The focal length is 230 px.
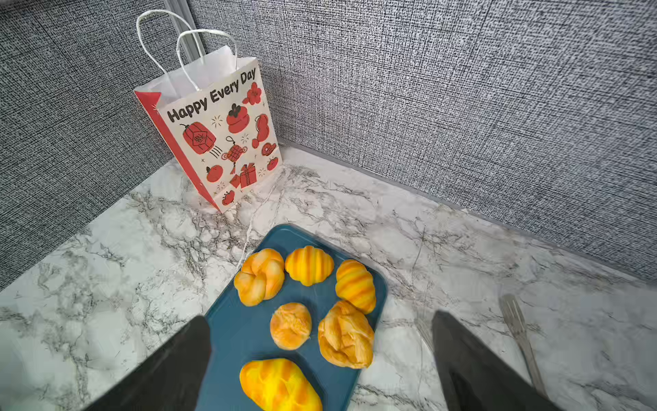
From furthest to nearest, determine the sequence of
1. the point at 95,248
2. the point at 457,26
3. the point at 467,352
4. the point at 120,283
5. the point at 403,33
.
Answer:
the point at 95,248 → the point at 120,283 → the point at 403,33 → the point at 457,26 → the point at 467,352

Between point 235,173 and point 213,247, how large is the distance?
163 millimetres

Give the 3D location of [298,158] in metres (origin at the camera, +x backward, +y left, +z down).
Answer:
(-0.667, 0.061, -0.112)

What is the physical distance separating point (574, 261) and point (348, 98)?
55.3cm

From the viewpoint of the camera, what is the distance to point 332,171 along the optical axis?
24.69 inches

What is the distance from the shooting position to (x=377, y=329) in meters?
0.398

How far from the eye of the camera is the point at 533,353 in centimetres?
36.4

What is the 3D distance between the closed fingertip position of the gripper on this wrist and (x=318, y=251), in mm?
347

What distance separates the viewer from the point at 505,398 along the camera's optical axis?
6.1 cm

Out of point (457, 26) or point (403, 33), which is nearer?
point (457, 26)

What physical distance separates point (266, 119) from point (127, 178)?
17.07 inches

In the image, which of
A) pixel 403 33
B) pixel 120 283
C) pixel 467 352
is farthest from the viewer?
pixel 120 283

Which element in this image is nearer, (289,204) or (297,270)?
(297,270)

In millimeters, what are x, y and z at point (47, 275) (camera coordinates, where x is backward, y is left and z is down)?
(-489, 580, 152)

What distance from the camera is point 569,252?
464mm

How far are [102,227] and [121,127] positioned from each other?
24.0 centimetres

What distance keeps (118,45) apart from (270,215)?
53.6 centimetres

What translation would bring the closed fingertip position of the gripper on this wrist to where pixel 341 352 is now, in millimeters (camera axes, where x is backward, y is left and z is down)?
(-246, -32, 162)

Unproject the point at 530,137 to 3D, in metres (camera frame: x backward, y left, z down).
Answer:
(-0.407, -0.375, -0.102)

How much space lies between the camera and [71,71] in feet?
1.633

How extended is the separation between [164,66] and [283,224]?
1.843 ft

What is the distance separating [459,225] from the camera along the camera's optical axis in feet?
1.668

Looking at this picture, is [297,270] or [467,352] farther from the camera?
[297,270]

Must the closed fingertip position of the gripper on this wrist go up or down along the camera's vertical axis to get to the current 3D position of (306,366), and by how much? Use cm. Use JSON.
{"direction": "down", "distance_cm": 19.7}

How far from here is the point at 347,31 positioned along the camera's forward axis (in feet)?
1.500

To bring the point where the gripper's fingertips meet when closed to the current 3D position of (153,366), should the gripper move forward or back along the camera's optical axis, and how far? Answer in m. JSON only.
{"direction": "back", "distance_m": 0.027}

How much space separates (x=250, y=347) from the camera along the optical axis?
1.265 feet
